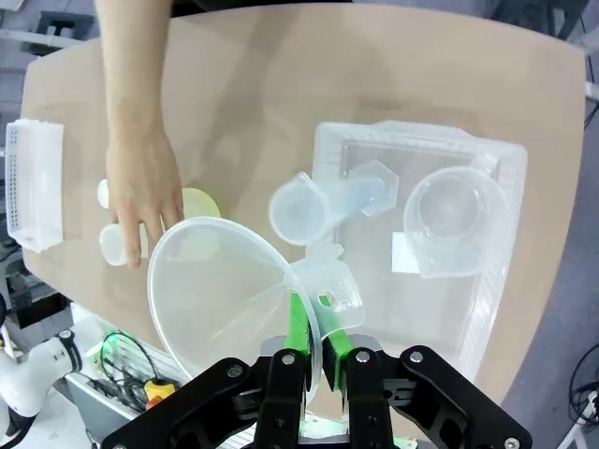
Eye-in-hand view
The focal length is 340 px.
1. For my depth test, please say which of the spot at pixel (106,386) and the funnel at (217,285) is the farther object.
The spot at pixel (106,386).
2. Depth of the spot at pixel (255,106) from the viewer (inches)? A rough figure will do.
17 in.
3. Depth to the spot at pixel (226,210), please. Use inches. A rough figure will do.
19 in.
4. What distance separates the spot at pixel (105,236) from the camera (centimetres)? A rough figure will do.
34 cm.
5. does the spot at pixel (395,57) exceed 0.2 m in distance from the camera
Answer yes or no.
Yes.
